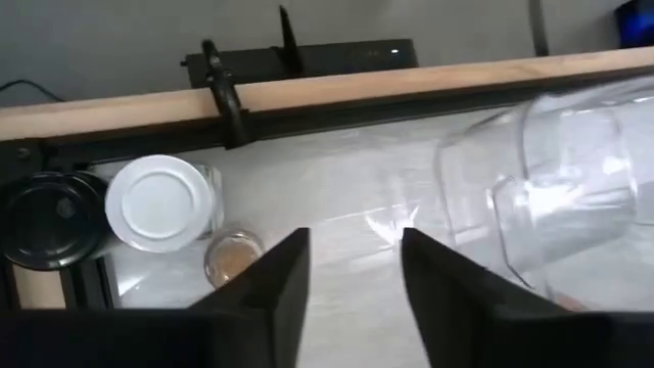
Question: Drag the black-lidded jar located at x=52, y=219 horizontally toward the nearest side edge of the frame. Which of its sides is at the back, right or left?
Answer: right

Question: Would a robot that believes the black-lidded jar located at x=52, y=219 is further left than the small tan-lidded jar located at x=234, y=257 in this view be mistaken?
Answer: no

